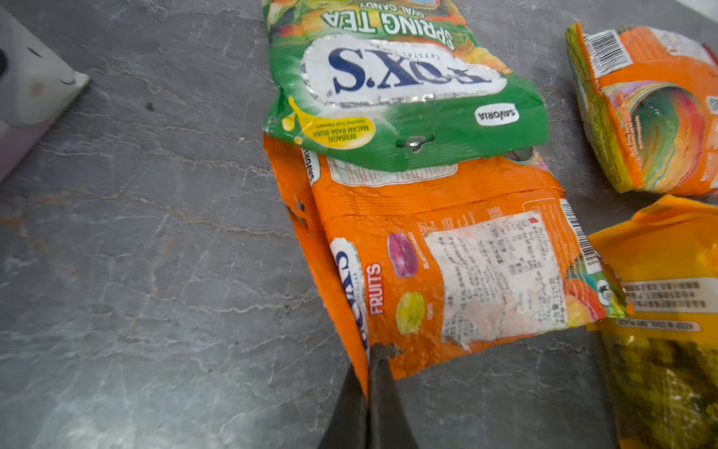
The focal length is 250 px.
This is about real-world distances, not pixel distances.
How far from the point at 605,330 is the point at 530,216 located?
0.085m

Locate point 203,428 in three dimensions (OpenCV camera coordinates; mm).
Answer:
(-70, 84, 107)

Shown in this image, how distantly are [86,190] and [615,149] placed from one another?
28.7cm

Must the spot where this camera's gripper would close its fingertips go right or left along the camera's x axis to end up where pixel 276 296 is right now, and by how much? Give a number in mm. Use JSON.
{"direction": "left", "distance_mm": 44}

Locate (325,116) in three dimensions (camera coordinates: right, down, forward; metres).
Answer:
(-0.019, -0.040, 0.110)

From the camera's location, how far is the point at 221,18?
0.162 meters

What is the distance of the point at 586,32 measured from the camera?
0.227 metres

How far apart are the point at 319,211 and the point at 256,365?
7.3 centimetres

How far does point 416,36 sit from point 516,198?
3.70 inches

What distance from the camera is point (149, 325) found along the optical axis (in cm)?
11.3

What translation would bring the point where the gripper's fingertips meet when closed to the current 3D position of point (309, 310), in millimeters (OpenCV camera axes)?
(-28, -6, 31)

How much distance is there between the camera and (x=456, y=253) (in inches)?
4.22

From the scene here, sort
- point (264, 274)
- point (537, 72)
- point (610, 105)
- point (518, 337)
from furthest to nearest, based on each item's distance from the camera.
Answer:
point (537, 72) → point (610, 105) → point (264, 274) → point (518, 337)

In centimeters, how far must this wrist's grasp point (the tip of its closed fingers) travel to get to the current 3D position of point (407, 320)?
2.1

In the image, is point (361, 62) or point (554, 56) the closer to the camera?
point (361, 62)

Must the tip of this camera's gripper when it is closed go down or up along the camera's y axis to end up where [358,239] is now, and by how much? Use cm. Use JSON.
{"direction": "up", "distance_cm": 4.1}

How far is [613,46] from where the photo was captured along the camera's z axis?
17.2 centimetres

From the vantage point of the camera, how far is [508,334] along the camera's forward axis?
0.340 feet

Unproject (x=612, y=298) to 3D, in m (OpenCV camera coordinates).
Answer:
(0.104, 0.033, 0.109)

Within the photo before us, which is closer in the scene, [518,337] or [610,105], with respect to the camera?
[518,337]

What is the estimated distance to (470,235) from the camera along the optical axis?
0.368 ft

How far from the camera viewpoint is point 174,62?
148mm

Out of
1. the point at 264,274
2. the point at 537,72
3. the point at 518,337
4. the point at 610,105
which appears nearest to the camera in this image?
the point at 518,337

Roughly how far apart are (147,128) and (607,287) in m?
0.234

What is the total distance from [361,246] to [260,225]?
63mm

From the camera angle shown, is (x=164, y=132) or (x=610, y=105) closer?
(x=164, y=132)

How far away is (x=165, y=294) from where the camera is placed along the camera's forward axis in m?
0.117
